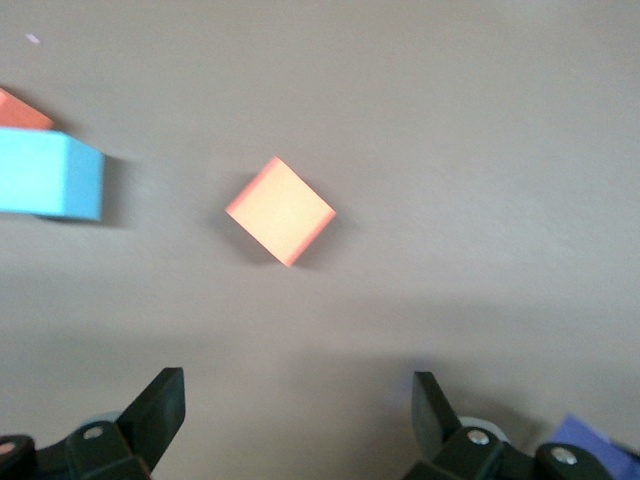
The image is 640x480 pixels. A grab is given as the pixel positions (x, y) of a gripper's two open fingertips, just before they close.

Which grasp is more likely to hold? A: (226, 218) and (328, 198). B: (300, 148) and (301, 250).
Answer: A

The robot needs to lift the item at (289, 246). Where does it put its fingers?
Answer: [[245, 181], [317, 248]]

